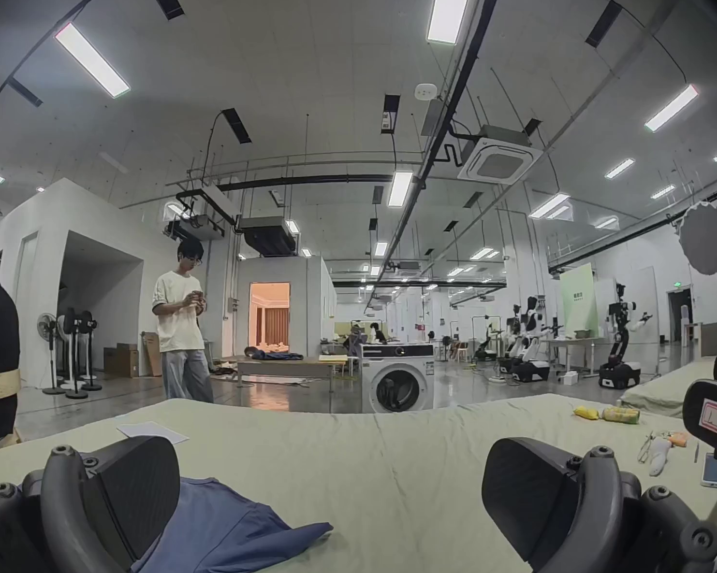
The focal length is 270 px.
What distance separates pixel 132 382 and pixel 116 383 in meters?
0.307

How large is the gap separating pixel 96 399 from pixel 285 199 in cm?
750.1

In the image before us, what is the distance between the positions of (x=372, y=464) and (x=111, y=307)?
619.0 cm

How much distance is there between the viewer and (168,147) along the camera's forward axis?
5.085 meters

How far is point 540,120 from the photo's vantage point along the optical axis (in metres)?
4.563

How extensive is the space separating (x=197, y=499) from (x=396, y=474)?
44.7 centimetres

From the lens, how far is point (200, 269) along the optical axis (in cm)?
630.1

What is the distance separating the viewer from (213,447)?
2.009 feet

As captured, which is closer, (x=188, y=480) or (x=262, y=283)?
(x=188, y=480)

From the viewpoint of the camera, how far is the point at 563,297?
4980 mm

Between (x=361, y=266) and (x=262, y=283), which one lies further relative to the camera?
(x=361, y=266)

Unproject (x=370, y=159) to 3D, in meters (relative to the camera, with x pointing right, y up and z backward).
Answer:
(0.342, 3.227, -6.504)

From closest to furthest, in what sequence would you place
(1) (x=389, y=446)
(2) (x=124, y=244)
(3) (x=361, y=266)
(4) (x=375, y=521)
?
(4) (x=375, y=521) < (1) (x=389, y=446) < (2) (x=124, y=244) < (3) (x=361, y=266)

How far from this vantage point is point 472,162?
3557 millimetres

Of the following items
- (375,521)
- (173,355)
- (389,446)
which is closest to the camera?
(375,521)

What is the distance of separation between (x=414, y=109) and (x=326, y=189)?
3.855 meters

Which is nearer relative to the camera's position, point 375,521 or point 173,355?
point 375,521

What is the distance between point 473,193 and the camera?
8.207 meters

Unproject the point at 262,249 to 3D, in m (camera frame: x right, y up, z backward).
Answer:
(-2.429, 0.981, -6.654)

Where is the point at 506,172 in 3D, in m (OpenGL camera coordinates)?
(2.328, 1.784, -3.683)

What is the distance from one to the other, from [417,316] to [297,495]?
27.289 feet

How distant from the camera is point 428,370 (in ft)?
6.868

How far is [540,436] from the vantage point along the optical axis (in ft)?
2.198
